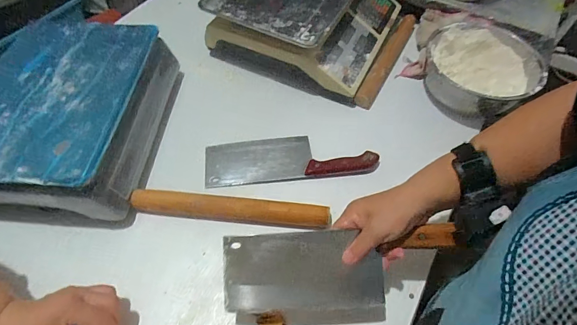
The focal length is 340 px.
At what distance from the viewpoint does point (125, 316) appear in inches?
15.94

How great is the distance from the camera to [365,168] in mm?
561

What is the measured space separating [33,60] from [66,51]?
5.0 centimetres

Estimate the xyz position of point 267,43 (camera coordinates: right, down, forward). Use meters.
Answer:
(-0.037, -0.215, 0.627)

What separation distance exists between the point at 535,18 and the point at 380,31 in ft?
1.08

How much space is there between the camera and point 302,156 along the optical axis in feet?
1.90

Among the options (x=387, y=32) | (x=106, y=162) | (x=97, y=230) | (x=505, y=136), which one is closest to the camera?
(x=505, y=136)

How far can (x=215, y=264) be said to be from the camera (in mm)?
478

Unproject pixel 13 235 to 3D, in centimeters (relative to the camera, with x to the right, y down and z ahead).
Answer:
(-41.3, 10.9, 51.7)

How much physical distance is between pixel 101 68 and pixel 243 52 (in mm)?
255

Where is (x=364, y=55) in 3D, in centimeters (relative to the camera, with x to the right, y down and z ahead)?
(15.1, -21.1, 68.0)

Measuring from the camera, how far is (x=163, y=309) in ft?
1.47

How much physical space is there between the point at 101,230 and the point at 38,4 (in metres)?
1.79

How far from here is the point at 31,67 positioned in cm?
53.1

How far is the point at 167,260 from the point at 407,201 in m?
0.33

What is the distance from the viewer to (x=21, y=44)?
0.55m

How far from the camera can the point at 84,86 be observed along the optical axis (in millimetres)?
510

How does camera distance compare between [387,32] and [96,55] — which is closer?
[96,55]

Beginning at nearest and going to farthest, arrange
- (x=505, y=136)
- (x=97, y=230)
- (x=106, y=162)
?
(x=505, y=136)
(x=106, y=162)
(x=97, y=230)

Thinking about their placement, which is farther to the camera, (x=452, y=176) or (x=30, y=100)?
(x=30, y=100)

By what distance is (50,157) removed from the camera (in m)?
0.44

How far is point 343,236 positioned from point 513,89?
1.608ft

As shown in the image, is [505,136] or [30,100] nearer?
[505,136]
